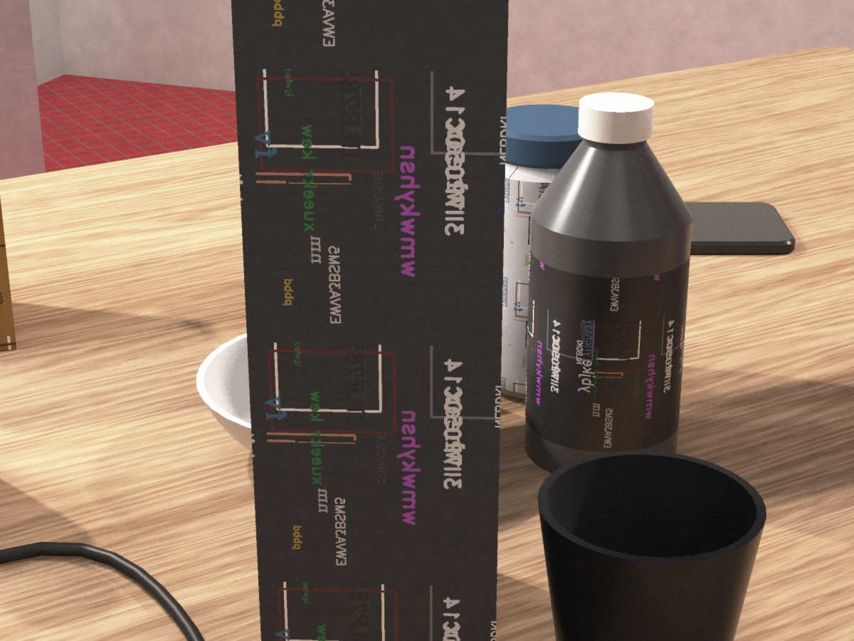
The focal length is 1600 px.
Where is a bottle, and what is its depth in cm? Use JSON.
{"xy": [606, 294], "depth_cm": 64.4}
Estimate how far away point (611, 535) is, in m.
0.55
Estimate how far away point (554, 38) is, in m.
4.44
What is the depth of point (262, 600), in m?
0.40
